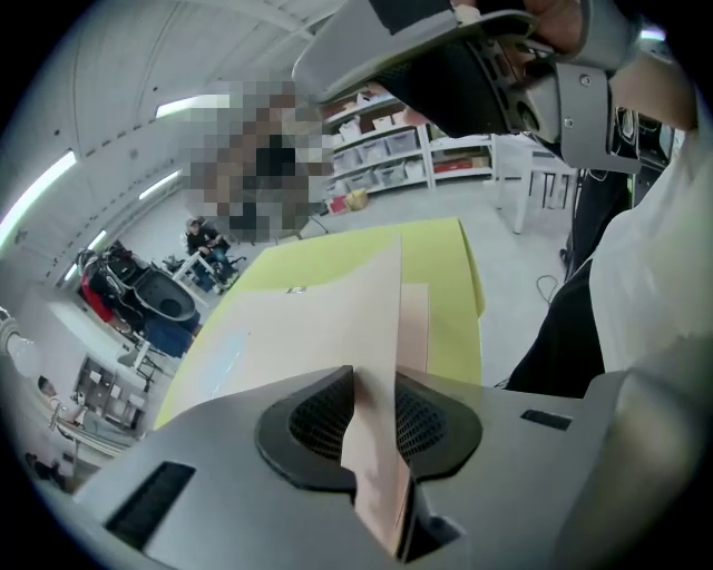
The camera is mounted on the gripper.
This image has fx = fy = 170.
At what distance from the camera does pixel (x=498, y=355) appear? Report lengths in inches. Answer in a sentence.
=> The distance from the camera to pixel (x=498, y=355) is 29.7in.
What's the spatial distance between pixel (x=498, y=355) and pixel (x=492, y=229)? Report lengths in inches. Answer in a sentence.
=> The straight-line distance between pixel (x=498, y=355) and pixel (x=492, y=229) is 47.4in.
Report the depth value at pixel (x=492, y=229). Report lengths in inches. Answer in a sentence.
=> Pixel (x=492, y=229) is at a depth of 52.9in.
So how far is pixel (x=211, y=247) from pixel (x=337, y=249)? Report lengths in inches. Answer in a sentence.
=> The vector from pixel (x=211, y=247) to pixel (x=337, y=249) has a length of 120.0in.
